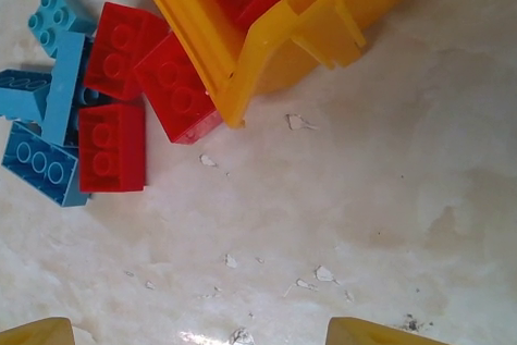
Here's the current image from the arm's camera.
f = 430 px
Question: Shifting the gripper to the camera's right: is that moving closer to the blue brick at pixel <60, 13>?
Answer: no

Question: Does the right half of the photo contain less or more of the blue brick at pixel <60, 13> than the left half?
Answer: less

